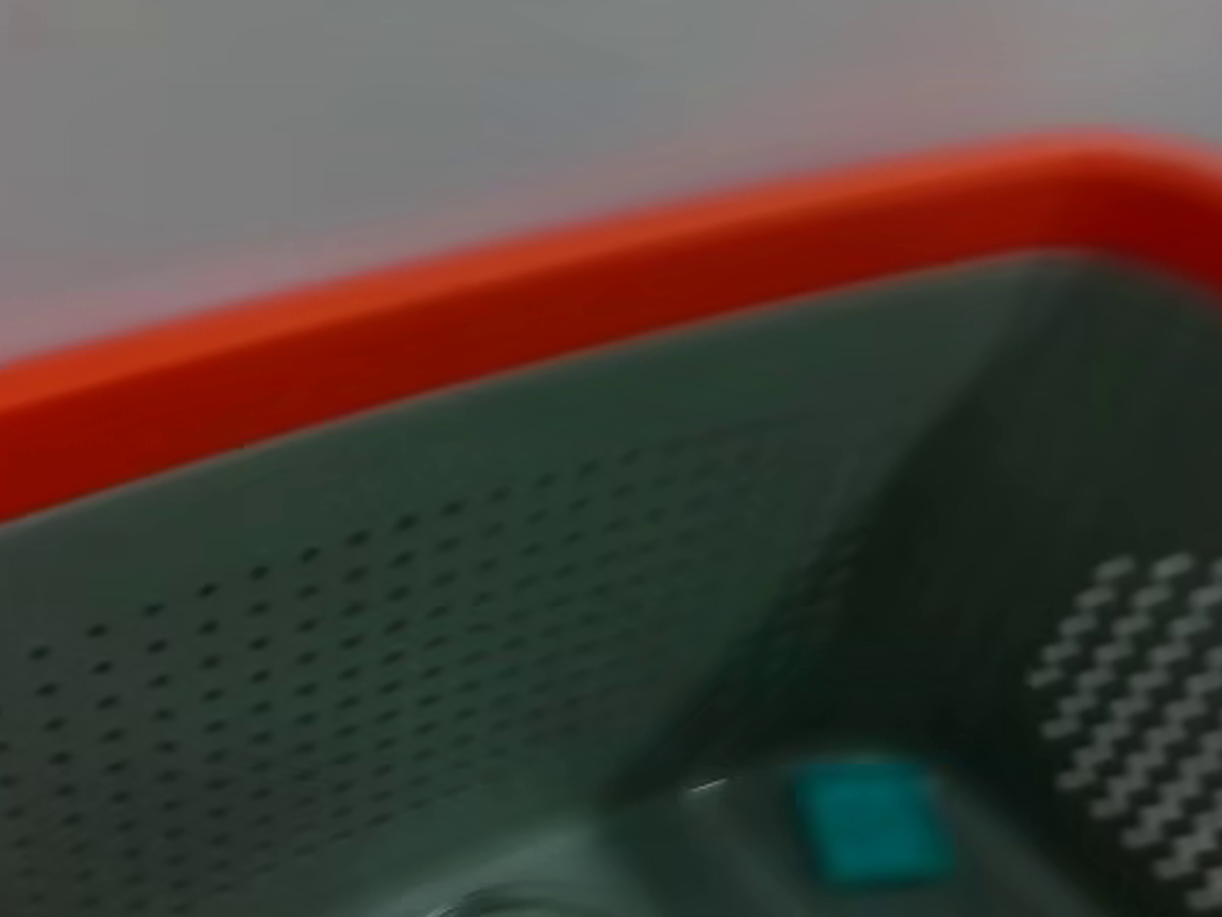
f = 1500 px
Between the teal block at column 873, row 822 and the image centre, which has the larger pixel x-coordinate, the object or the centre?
the object
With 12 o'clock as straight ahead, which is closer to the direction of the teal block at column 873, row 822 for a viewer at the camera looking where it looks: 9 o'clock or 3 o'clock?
3 o'clock
